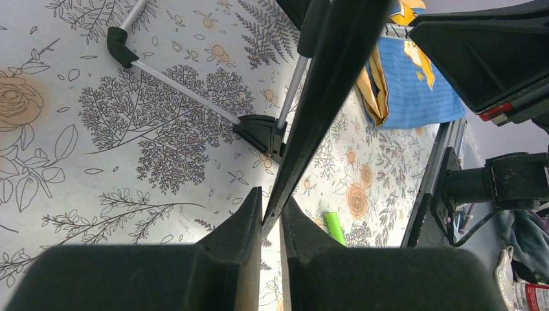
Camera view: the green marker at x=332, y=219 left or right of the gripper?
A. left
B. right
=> B.
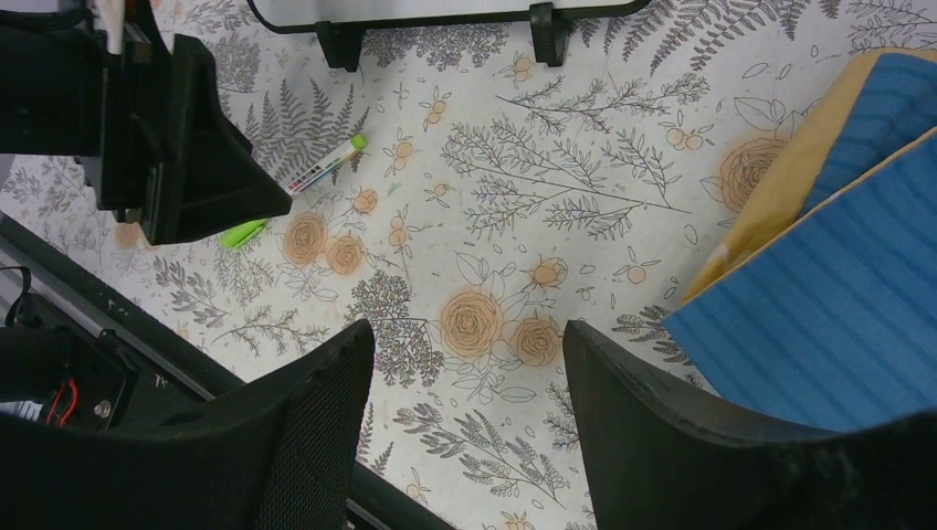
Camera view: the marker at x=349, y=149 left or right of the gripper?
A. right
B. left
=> B.
